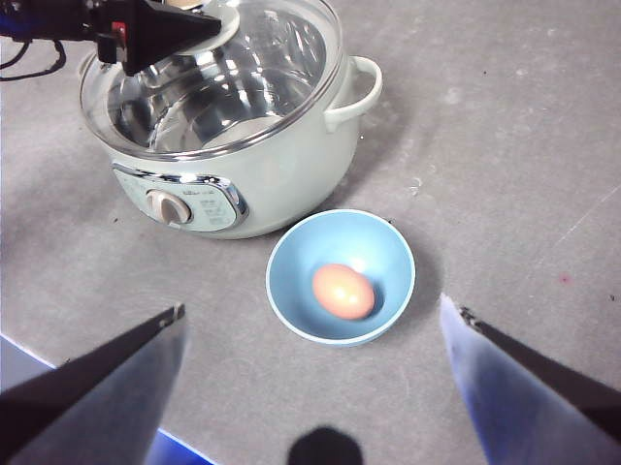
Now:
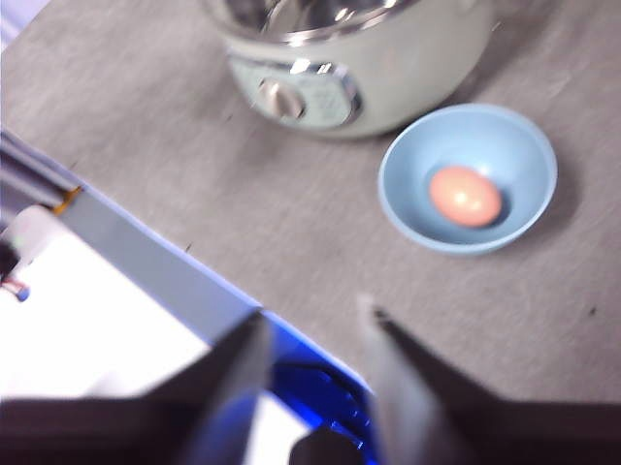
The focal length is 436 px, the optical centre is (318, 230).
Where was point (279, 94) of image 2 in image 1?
[166, 203]
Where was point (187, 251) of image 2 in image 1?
hidden
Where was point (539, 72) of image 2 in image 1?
[399, 177]
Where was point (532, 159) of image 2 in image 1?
[396, 255]
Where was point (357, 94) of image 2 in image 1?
[241, 201]
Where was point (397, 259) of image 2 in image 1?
[288, 354]
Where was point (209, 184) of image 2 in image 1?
[92, 290]
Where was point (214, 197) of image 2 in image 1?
[98, 303]
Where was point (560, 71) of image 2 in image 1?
[415, 176]
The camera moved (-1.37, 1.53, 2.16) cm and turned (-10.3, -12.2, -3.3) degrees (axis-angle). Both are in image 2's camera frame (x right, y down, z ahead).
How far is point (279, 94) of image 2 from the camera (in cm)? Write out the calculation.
In image 1: (166, 203)
Lens distortion: small
Without the rotation = (166, 203) rotated by (10.3, 12.2, 3.3) degrees = (266, 120)
Shift in y = 120 − 94 = 26 px
Pixels from centre = 120 − 230 = -110 px
Depth = (focal length × move down − pixels from centre × move ahead) / shift = (436 × 1.53 − (-110) × 2.16) / 26 = (667.08 − (-237.6)) / 26 = 904.68 / 26 = 34.8 cm
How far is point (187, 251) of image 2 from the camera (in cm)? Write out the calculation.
In image 1: hidden, so can't triangulate
Depth by eye ≈ 43.8 cm
